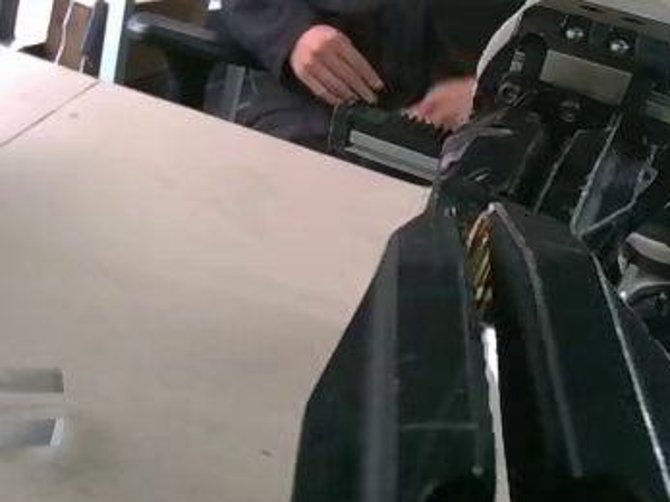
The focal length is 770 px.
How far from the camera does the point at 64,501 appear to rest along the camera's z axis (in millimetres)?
303

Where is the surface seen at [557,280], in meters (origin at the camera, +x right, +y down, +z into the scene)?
(0.021, 0.003, 0.073)

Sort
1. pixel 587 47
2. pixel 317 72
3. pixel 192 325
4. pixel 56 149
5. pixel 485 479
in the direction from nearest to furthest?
pixel 485 479
pixel 587 47
pixel 192 325
pixel 56 149
pixel 317 72

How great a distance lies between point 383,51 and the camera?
96.0 centimetres

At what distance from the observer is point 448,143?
141 mm

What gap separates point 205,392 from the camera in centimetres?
37.7

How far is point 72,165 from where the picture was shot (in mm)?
541

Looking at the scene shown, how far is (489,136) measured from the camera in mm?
138

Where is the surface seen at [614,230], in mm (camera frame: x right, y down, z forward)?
(60, -4, 161)

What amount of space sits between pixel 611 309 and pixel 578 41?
110 millimetres

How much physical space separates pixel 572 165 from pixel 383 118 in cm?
6.3

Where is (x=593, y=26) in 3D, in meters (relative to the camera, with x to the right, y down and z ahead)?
(0.056, -0.049, 0.161)

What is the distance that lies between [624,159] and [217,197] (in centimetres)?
43.0

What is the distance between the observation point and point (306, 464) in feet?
0.217

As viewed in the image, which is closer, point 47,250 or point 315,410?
point 315,410

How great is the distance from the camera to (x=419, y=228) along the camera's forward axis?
8.7 centimetres

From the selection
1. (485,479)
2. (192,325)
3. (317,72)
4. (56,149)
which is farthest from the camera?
(317,72)

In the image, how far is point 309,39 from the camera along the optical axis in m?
0.923

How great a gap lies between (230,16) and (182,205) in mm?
540

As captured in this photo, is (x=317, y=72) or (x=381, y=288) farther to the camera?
(x=317, y=72)

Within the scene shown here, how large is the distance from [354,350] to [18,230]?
42.4cm

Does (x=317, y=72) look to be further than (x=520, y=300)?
Yes
